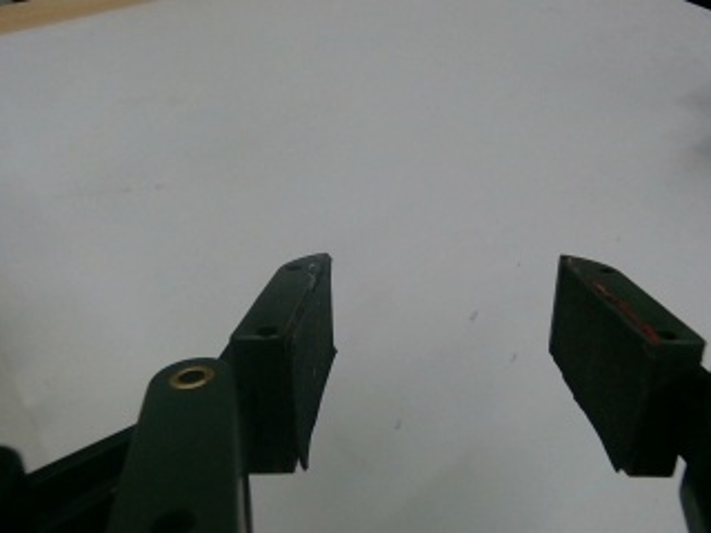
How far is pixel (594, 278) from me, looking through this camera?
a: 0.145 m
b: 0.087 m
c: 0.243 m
b: 0.087 m
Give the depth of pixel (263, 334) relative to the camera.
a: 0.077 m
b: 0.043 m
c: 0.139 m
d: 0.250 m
a: 0.077 m
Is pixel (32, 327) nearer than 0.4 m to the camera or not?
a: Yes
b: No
a: Yes
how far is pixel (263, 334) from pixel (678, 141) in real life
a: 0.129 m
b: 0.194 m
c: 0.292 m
c: 0.292 m
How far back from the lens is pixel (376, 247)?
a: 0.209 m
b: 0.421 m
a: 0.209 m
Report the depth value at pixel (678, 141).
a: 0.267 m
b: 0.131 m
a: 0.267 m
